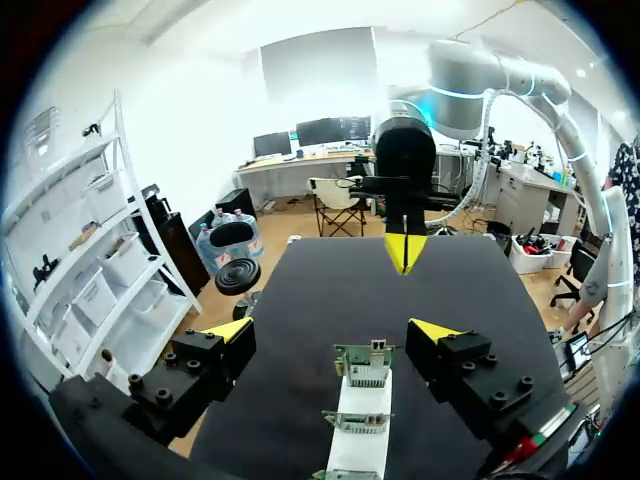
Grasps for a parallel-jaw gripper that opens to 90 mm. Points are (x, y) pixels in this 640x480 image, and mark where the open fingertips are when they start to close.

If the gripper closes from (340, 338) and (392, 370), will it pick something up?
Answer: No

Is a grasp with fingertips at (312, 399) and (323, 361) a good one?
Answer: No

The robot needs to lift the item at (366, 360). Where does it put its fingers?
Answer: [[327, 354], [402, 357]]

